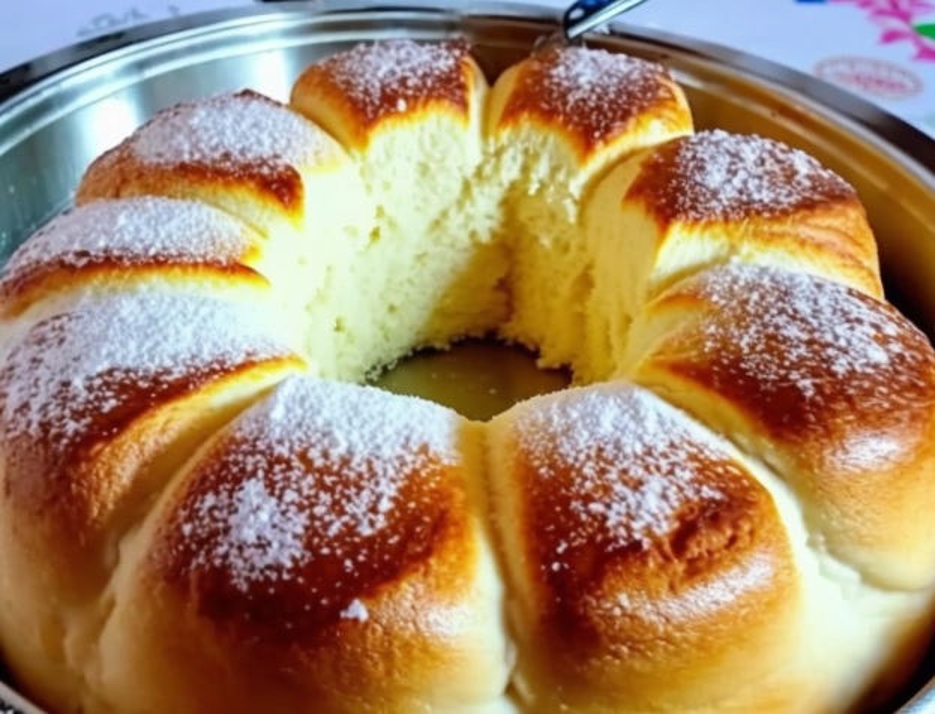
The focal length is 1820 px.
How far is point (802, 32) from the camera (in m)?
0.815
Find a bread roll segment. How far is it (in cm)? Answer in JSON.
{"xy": [413, 189], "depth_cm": 61.6}
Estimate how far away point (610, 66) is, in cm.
62.6
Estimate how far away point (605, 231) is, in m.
0.598
